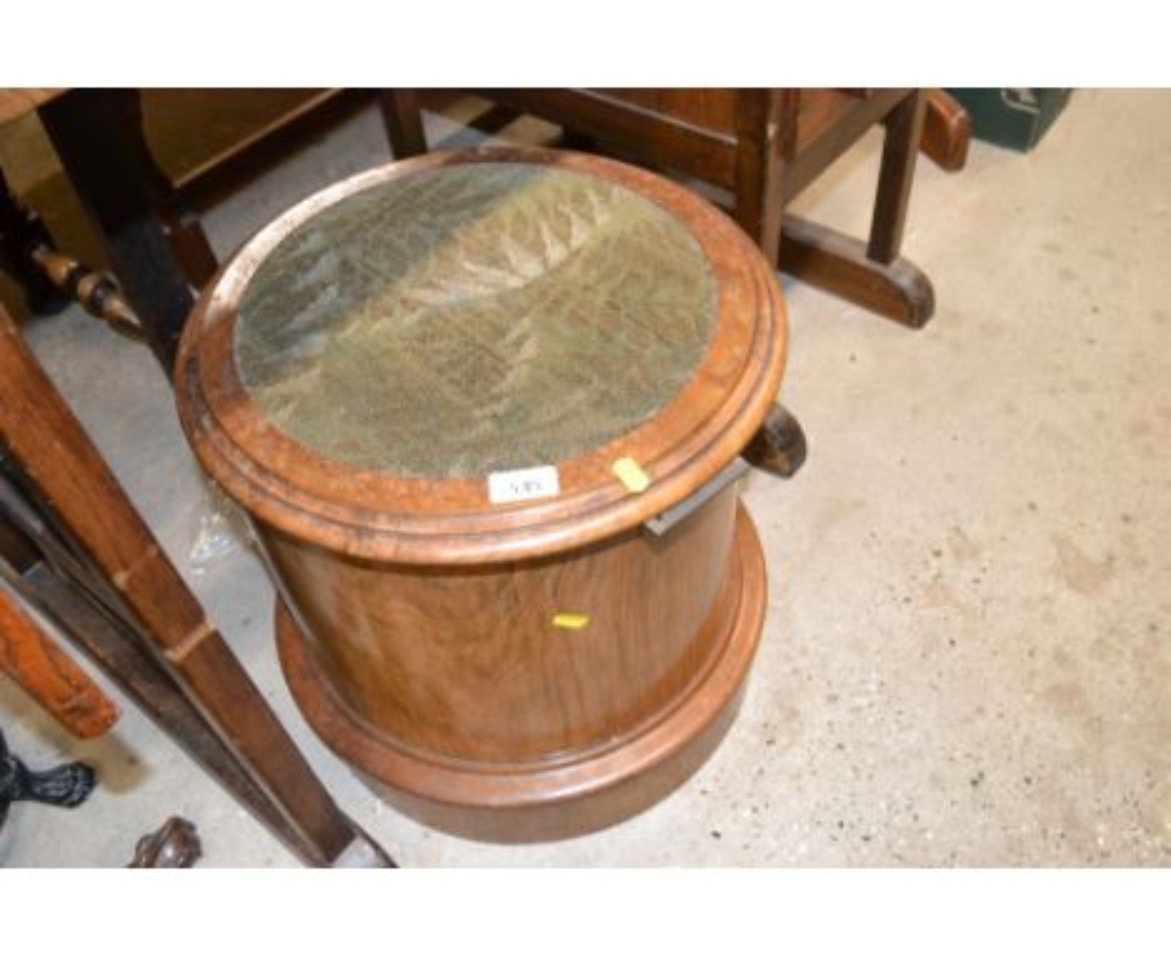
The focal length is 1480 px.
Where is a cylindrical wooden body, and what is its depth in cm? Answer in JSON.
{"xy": [516, 589], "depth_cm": 103.1}
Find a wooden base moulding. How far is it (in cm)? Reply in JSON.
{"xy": [576, 767], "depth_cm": 122.0}
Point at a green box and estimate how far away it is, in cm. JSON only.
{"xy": [1012, 113], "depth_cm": 203.5}
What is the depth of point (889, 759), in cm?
135.8
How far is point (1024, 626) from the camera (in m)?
1.442
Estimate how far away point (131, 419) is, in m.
1.759
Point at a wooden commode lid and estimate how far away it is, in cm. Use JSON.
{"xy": [481, 356], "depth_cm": 105.7}
